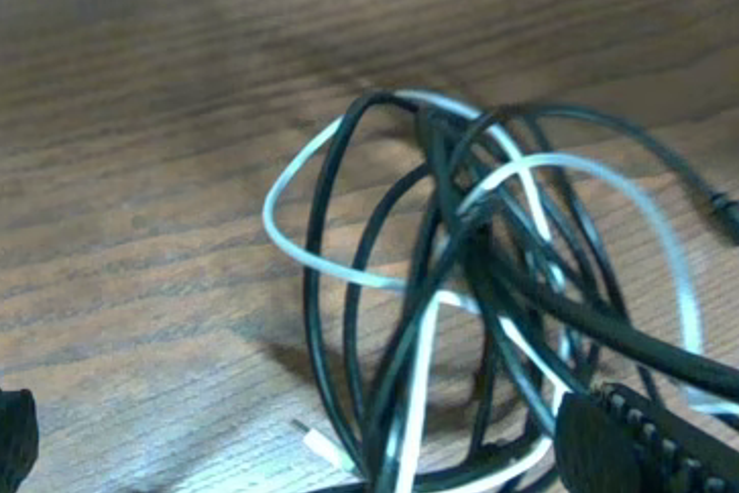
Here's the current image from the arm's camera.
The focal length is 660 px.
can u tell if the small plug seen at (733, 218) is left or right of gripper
right
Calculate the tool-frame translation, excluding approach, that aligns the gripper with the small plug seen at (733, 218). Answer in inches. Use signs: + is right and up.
[8, -3]
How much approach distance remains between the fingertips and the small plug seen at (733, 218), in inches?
7
